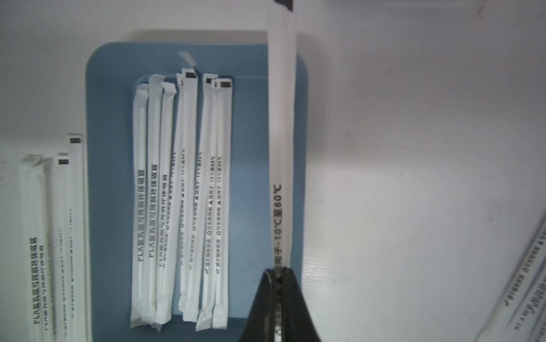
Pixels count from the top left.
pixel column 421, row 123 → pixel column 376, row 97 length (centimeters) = 5.2
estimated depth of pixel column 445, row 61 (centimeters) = 19.1
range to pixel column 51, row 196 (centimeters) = 20.0
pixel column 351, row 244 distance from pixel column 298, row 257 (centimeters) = 6.4
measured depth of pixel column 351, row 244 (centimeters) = 20.1
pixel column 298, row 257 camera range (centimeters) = 17.6
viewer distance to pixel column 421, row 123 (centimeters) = 19.4
